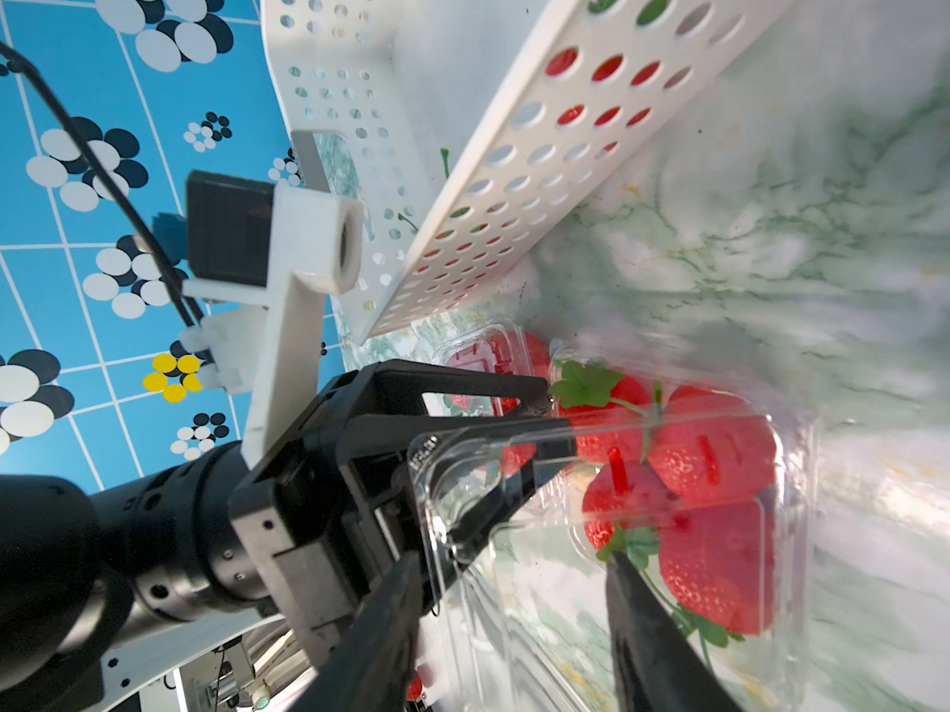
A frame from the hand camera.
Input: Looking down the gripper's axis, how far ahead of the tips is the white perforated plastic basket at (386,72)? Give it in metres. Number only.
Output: 0.274
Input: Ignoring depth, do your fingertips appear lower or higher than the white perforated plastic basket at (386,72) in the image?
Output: lower
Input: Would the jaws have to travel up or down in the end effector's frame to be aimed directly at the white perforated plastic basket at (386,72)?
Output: up
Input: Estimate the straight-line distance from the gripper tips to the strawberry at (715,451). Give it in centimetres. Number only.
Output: 7.9
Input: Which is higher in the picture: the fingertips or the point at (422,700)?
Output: the fingertips
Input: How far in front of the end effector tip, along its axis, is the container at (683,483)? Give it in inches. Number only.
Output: 1.4
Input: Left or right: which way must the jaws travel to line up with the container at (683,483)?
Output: right
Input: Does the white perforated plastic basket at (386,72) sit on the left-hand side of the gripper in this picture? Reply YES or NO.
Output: YES
